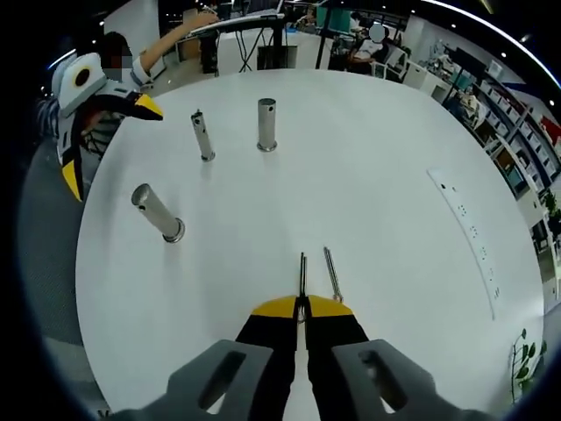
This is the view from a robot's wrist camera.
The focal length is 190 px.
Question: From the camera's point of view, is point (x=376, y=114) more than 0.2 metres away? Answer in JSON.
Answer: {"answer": true}

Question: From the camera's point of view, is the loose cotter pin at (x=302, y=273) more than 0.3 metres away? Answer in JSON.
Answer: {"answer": false}

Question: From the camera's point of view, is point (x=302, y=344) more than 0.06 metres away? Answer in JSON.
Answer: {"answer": true}

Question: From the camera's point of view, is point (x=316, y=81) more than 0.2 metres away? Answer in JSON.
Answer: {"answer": true}

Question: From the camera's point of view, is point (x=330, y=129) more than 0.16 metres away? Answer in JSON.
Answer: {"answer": true}

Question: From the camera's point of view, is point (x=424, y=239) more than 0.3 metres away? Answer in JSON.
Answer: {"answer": false}

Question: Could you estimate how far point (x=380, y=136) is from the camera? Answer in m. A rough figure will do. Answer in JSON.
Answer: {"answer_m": 0.27}

